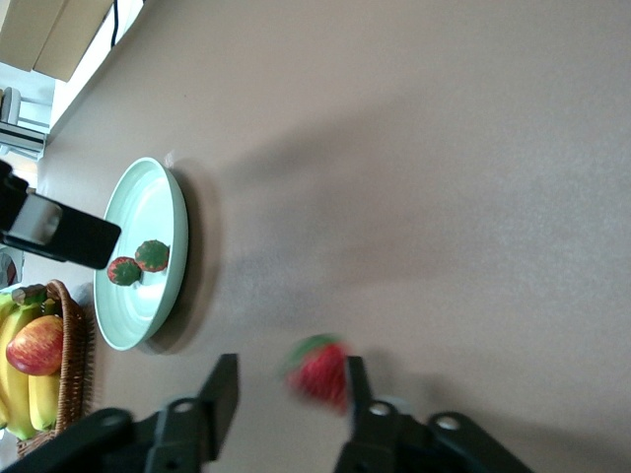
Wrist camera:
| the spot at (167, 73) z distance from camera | 460 mm |
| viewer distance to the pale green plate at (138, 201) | 440 mm |
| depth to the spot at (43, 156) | 915 mm |
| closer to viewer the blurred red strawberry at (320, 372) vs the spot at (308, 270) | the blurred red strawberry at (320, 372) |
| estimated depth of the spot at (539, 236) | 162 mm |
